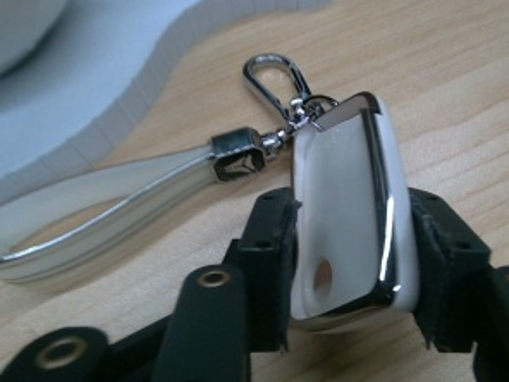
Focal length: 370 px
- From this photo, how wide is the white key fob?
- 1.1 in
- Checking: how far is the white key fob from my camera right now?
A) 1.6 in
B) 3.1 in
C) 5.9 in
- B) 3.1 in
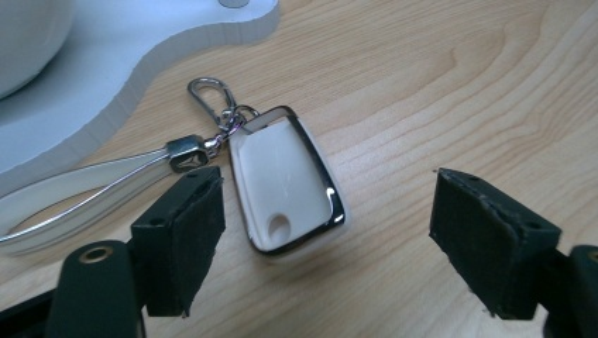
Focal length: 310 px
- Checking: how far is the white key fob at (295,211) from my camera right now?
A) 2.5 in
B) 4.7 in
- B) 4.7 in
